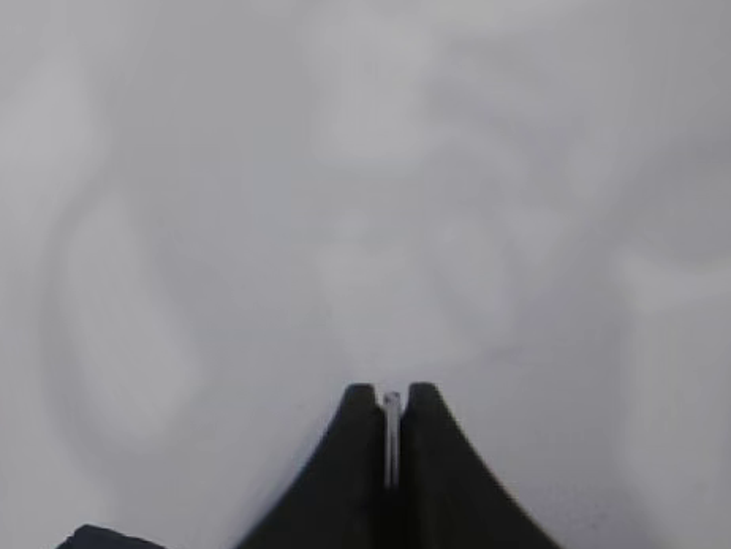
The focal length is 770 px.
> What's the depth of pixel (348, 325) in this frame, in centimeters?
~24.1 centimeters
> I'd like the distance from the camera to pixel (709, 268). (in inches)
~7.9 inches
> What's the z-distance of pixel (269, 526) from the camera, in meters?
~0.080 meters
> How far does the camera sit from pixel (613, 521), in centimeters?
~19.8 centimeters
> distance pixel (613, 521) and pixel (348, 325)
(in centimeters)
~9.4 centimeters
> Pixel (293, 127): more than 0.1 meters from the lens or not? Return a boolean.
true
